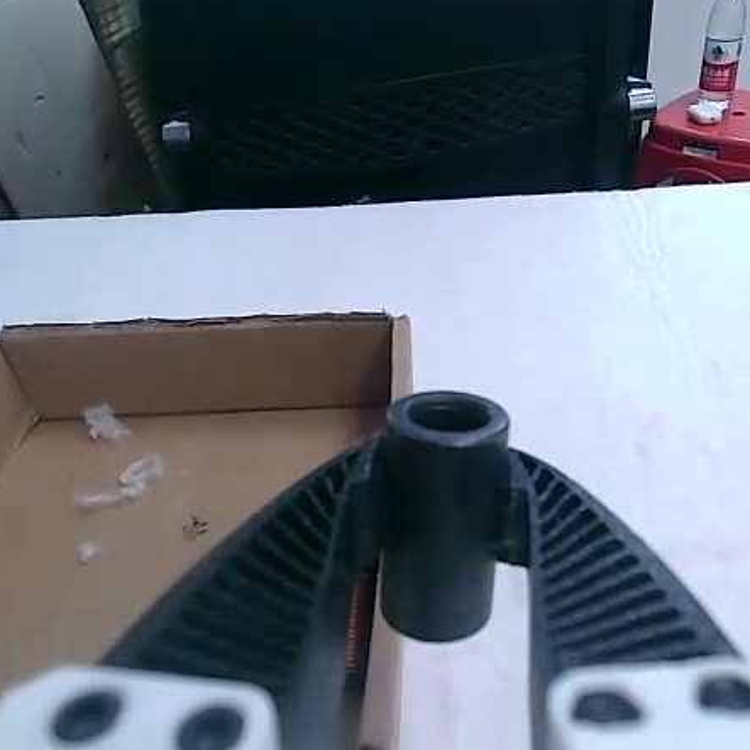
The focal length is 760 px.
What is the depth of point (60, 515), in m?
0.27
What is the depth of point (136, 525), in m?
0.27
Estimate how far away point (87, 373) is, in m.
0.31
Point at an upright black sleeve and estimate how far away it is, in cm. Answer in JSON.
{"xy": [446, 505], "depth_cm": 12.2}
